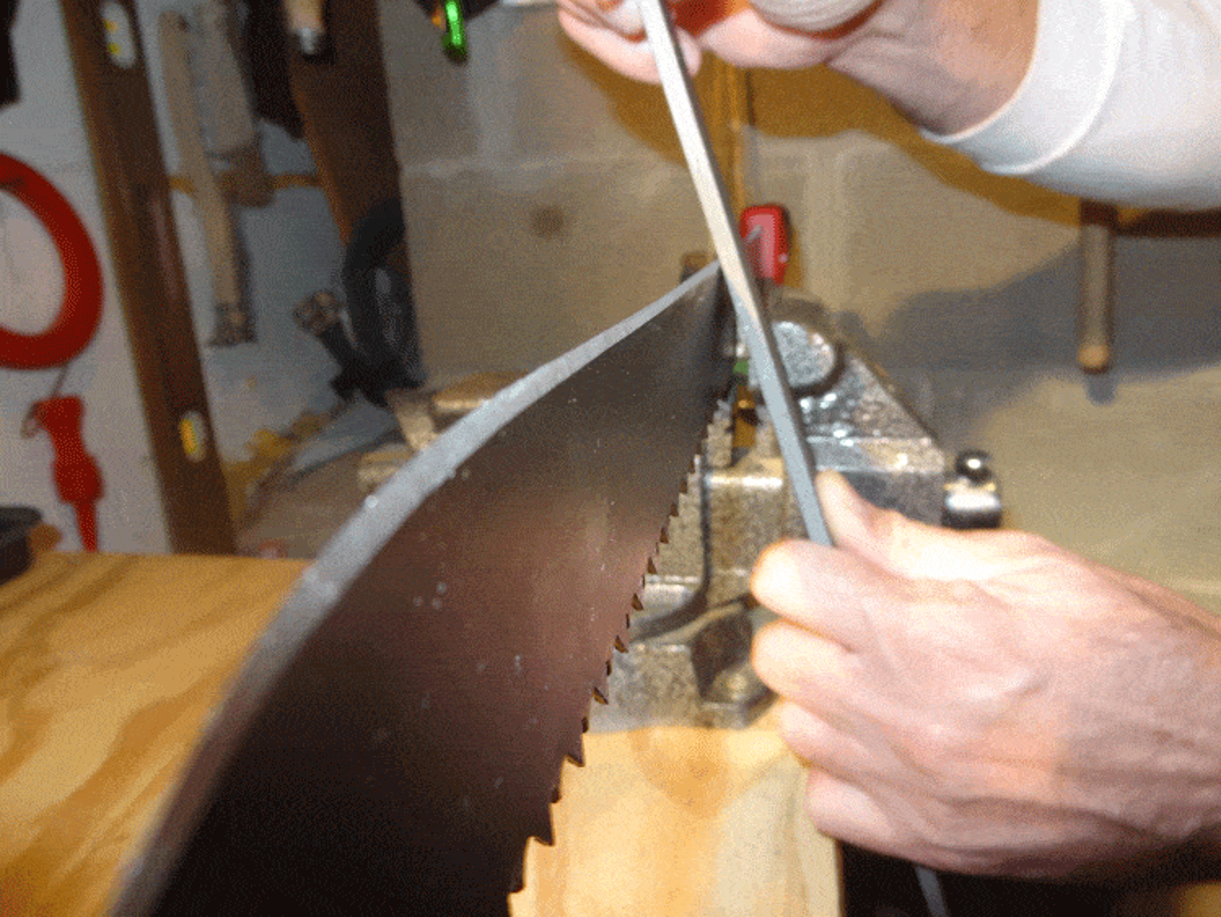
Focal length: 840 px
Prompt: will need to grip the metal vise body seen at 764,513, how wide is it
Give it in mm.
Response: 141 millimetres

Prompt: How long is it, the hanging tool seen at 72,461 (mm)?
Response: 139 millimetres

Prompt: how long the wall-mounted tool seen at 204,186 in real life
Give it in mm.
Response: 365 millimetres

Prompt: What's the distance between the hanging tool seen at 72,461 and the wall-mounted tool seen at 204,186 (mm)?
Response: 342 millimetres

